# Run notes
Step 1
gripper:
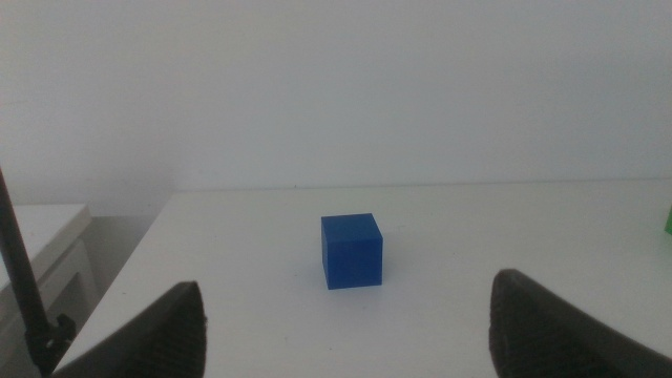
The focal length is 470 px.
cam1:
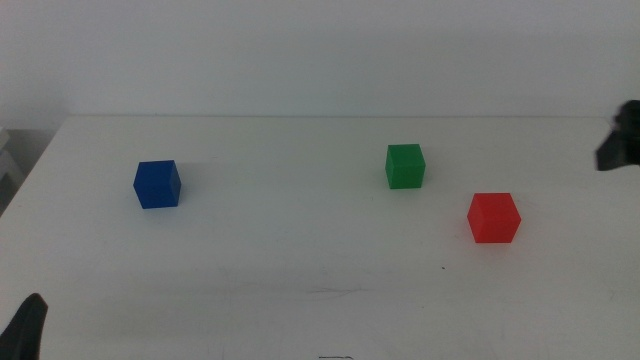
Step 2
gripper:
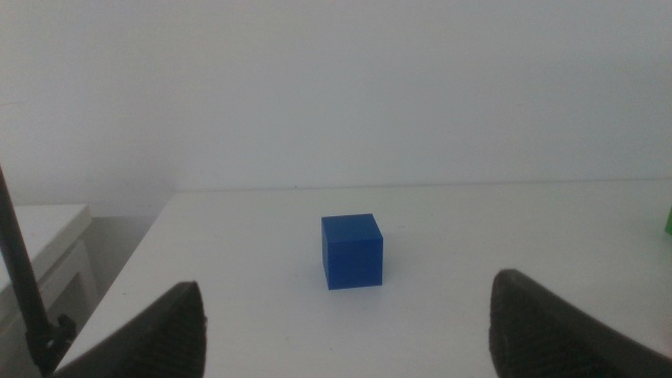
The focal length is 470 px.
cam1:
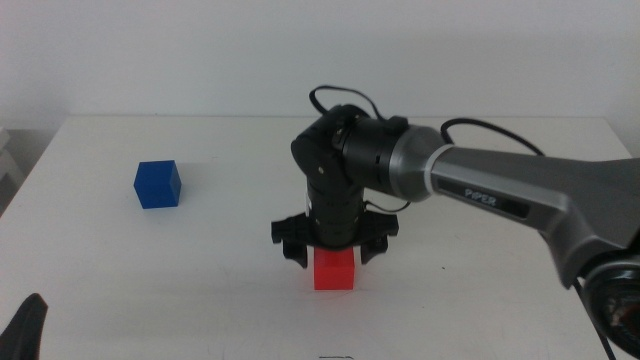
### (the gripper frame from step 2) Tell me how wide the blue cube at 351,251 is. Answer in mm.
~56 millimetres

